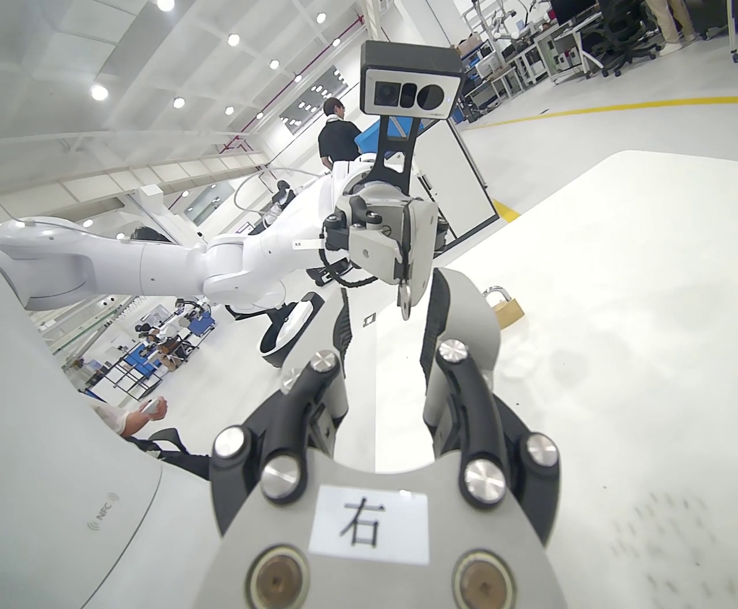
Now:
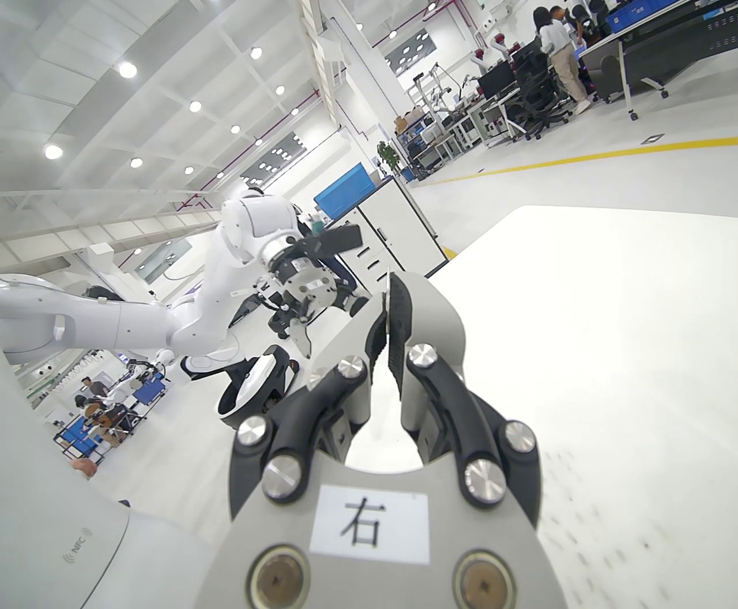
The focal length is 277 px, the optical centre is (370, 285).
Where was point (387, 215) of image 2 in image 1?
[434, 162]
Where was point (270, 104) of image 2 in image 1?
[311, 35]
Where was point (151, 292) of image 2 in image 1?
[199, 233]
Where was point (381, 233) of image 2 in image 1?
[426, 181]
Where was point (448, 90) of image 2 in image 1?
[513, 13]
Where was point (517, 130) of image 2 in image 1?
[593, 63]
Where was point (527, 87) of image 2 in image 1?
[610, 13]
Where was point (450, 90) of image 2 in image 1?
[514, 13]
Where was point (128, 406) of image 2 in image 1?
[182, 336]
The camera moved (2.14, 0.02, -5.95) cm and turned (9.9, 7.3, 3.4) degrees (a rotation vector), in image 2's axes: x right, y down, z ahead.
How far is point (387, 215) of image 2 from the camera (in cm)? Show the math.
In image 1: (434, 162)
Lens distortion: small
Without the rotation = (434, 162) rotated by (-9.9, -7.3, -3.4) degrees = (390, 215)
Parallax in x = 390 - 387 = 3 px, too small to triangulate
Depth by eye ≈ 219.2 cm
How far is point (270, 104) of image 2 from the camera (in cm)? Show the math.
In image 1: (311, 35)
Lens distortion: too large to triangulate
Depth by eye ≈ 582.8 cm
